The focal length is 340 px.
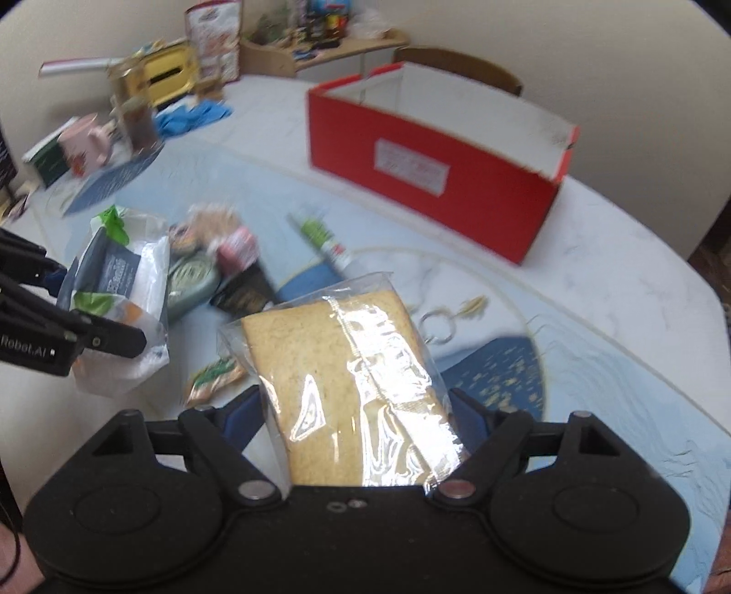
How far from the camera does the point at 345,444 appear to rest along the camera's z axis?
4.64 inches

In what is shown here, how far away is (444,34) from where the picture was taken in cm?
86.1

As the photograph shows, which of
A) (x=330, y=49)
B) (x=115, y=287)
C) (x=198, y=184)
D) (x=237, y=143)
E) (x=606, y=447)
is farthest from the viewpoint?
(x=330, y=49)

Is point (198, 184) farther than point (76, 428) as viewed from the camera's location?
Yes

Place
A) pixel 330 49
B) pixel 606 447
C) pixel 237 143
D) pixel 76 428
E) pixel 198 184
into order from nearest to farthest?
pixel 606 447
pixel 76 428
pixel 198 184
pixel 237 143
pixel 330 49

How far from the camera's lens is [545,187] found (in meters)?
0.239

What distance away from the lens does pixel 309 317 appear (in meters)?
0.146

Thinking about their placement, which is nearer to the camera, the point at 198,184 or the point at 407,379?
the point at 407,379

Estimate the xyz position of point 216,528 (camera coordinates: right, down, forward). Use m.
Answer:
(-0.023, 0.035, 0.043)

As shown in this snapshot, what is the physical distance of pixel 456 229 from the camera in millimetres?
340

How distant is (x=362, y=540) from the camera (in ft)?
0.148

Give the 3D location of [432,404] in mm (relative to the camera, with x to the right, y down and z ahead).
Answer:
(29, 36, 127)

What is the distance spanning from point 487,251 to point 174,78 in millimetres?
750

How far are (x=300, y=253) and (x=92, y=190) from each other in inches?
16.25

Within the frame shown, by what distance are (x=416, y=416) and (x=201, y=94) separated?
2.367 ft

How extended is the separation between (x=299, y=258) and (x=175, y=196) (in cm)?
21.5

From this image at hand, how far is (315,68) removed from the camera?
2.292 feet

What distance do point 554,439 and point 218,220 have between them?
31.3 centimetres

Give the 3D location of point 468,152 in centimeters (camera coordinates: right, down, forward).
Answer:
(9.7, -14.0, 26.4)

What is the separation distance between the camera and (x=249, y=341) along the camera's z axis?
0.455ft

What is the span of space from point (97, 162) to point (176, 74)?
0.981 ft

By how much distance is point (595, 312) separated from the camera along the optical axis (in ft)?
0.969
